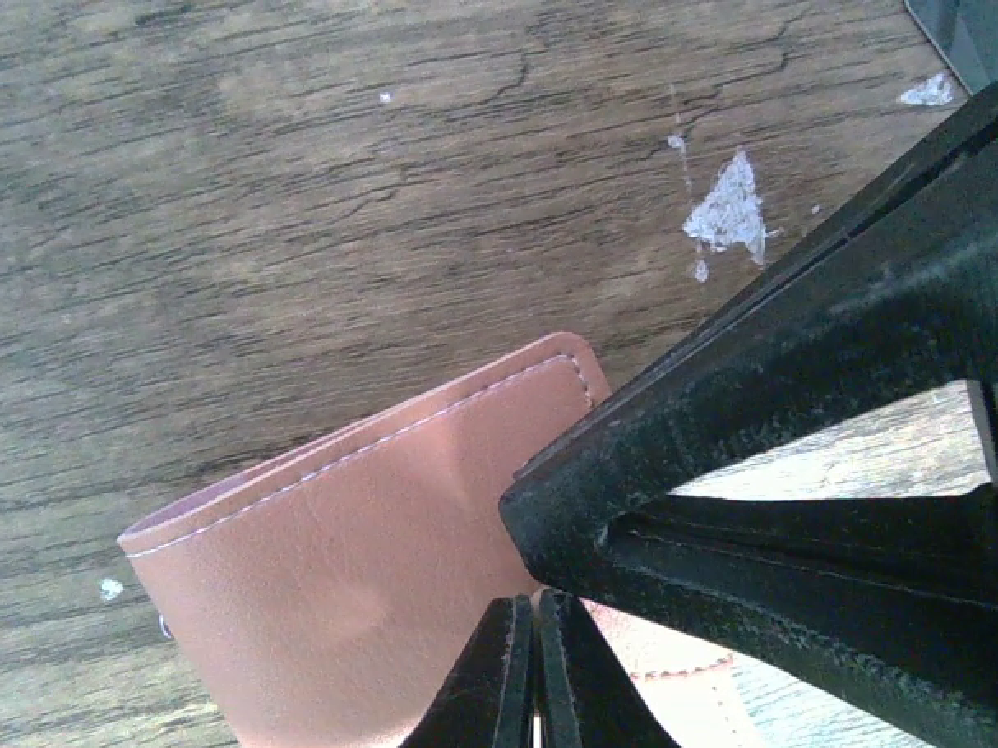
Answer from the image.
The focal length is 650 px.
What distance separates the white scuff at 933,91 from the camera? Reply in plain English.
The white scuff at 933,91 sits about 11.4 centimeters away.

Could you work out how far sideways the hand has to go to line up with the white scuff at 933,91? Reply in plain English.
Best guess: 7.1 centimeters right.

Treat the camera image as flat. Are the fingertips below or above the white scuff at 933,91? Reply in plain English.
In the camera image, the fingertips are below the white scuff at 933,91.

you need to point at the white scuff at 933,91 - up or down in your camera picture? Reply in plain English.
Needs to go up.

